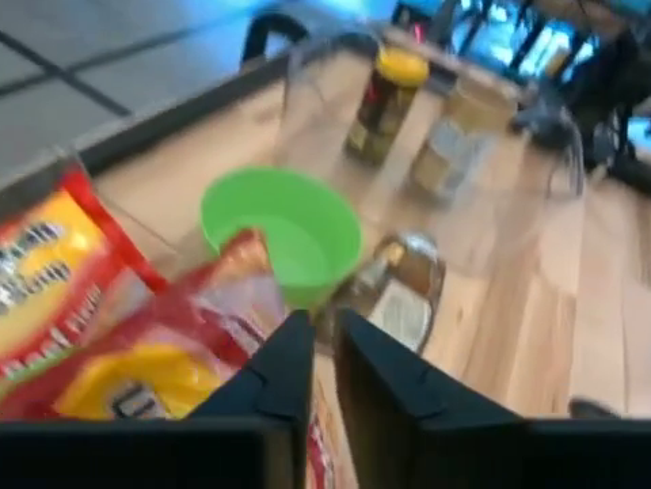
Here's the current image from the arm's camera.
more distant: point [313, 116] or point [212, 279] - Point [313, 116].
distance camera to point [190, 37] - 2572 millimeters.
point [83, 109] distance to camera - 1813 millimeters.
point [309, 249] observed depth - 363 millimeters.
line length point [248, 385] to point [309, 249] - 298 millimeters.
